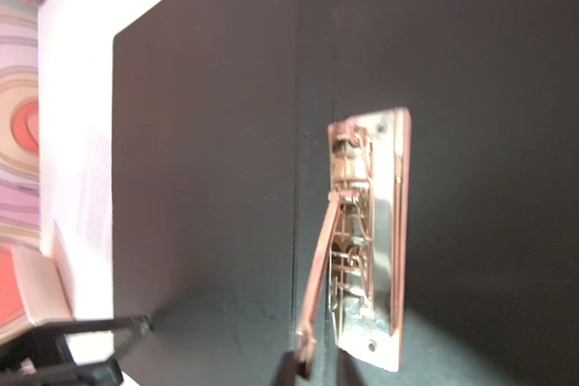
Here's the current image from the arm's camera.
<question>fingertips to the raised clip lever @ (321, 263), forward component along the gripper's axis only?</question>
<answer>About 1.6 in along the axis.</answer>
